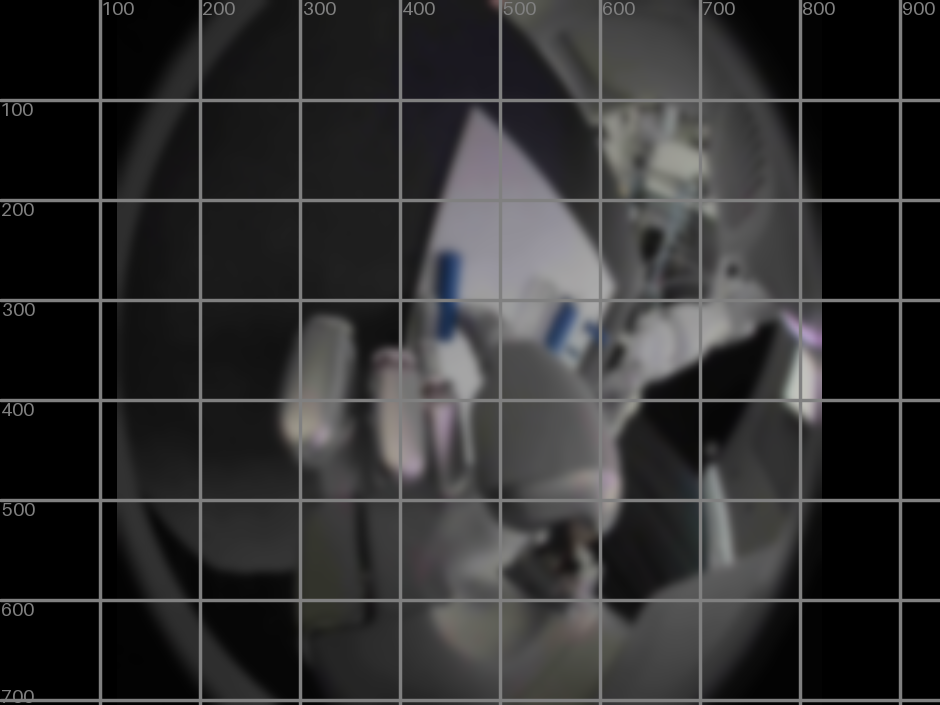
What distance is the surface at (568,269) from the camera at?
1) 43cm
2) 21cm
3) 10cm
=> 2
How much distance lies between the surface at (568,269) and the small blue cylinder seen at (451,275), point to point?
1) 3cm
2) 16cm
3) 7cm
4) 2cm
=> 2
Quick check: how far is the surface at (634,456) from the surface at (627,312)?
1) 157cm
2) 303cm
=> 1
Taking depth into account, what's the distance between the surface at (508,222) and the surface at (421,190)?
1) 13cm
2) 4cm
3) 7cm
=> 3
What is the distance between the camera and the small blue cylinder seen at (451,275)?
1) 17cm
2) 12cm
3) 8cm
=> 2
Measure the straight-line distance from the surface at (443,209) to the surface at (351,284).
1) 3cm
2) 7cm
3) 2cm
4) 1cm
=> 2
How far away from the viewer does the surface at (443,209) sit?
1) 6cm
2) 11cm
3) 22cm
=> 2
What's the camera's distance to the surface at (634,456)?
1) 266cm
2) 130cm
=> 2
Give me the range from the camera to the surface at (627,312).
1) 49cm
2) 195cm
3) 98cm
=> 1
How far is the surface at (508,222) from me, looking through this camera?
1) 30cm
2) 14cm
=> 2
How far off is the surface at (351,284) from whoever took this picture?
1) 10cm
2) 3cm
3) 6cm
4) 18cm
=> 1
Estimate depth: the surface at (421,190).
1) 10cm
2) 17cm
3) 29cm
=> 1
